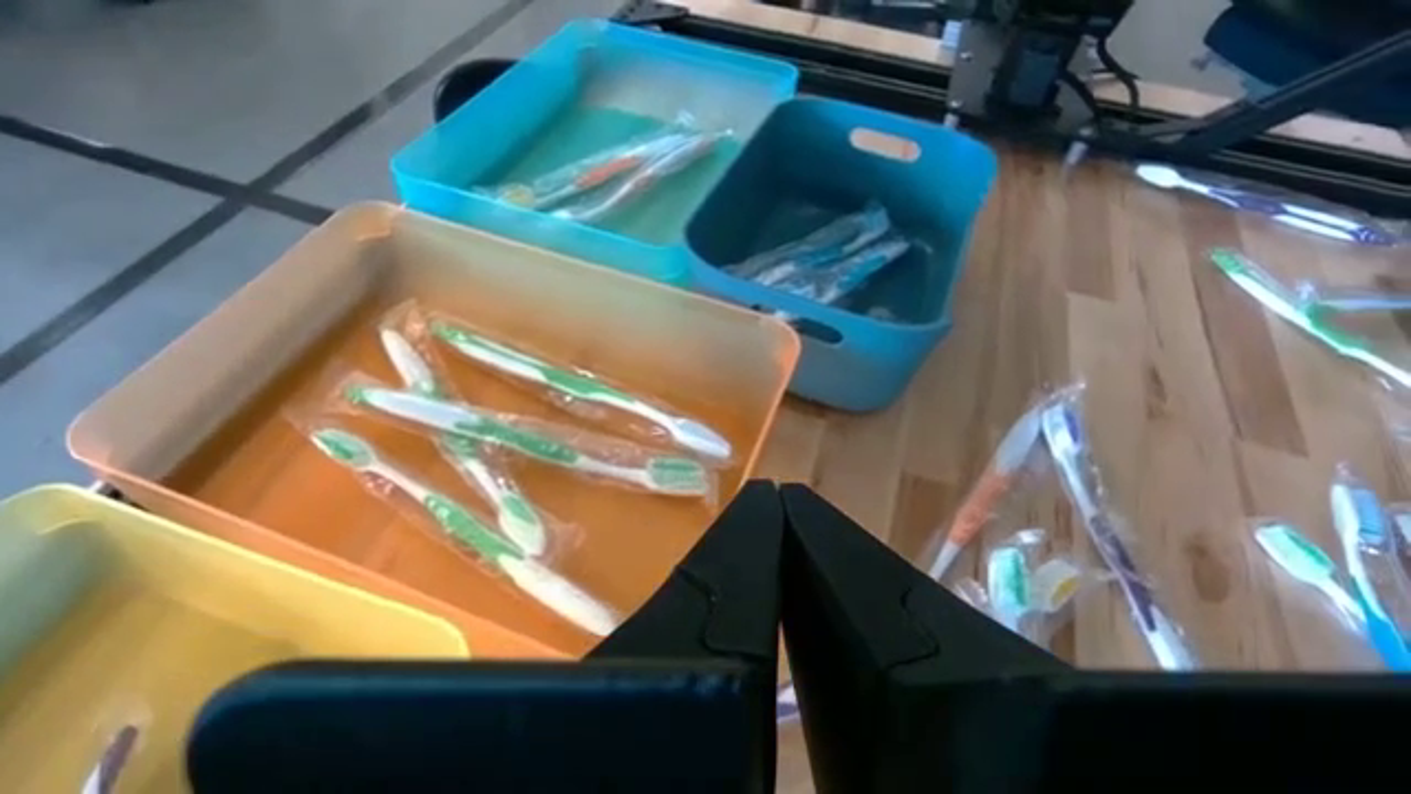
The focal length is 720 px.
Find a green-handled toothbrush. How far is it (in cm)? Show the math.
Position in the image: (673, 475)
Edge pixels: (347, 397), (708, 484)
Size in the image = √((708 - 347)² + (484 - 397)²) = 371 px
Actual size ≈ 18.5 cm
Depth = focal length · actual size / size in the image = 720 · 18.5 / 371 = 35.9 cm
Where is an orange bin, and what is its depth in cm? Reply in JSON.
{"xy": [188, 437], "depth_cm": 32.4}
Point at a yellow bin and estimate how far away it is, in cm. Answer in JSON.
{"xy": [148, 609], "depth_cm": 29.1}
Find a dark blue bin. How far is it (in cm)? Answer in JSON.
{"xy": [841, 155], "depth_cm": 48.4}
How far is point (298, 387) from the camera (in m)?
0.368
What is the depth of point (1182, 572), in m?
0.341
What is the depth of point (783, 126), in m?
0.469
